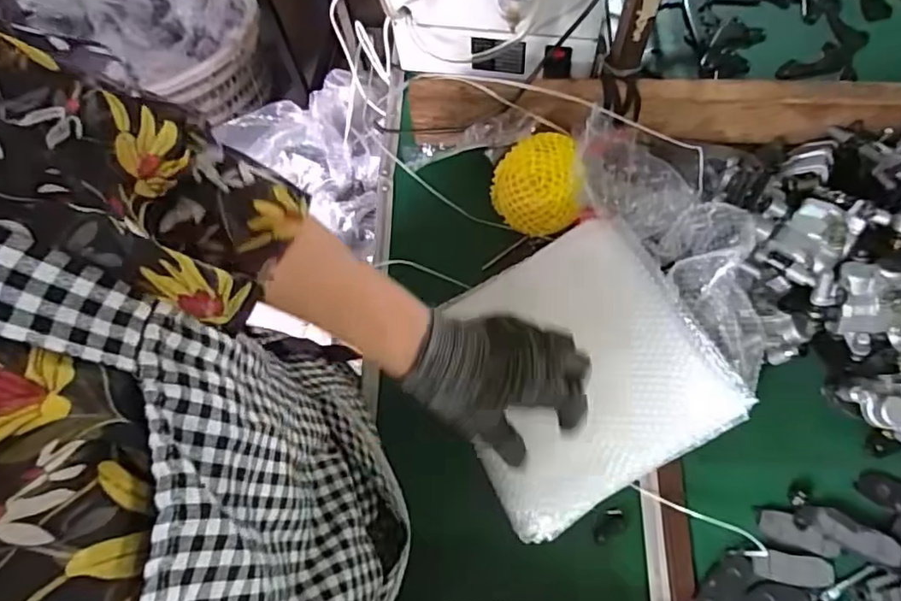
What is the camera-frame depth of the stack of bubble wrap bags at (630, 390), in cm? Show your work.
Edge pixels: (488, 479), (710, 341)
True size across the view ≈ 22.5 cm
Size in the image = √((710 - 488)² + (479 - 341)²) = 261 px
Focal length ≈ 580 px
Distance from the camera = focal length × true size / size in the image = 580 × 22.5 / 261 = 50.0 cm
